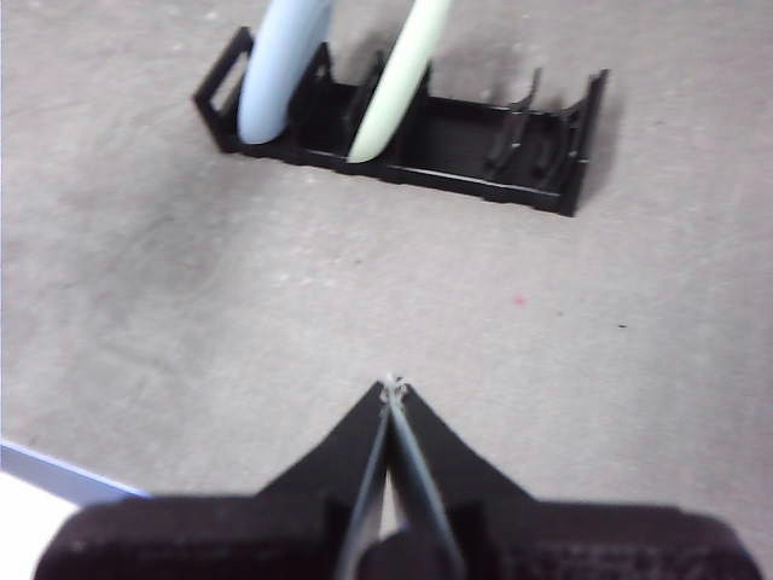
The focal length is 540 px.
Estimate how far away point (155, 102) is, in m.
0.678
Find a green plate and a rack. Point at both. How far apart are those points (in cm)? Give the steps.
Green plate: at (399, 79), depth: about 44.1 cm
Rack: at (483, 145), depth: about 57.8 cm
Gap in the image plane: about 9.2 cm
Depth gap = 57.8 - 44.1 = 13.7 cm
Distance = sqrt(gap in the image plane^2 + depth gap^2) = sqrt(9.2^2 + 13.7^2) = 16.5 cm
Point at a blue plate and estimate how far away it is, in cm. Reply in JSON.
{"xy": [280, 67], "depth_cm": 48.5}
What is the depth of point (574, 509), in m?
0.059
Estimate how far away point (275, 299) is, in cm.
52.5
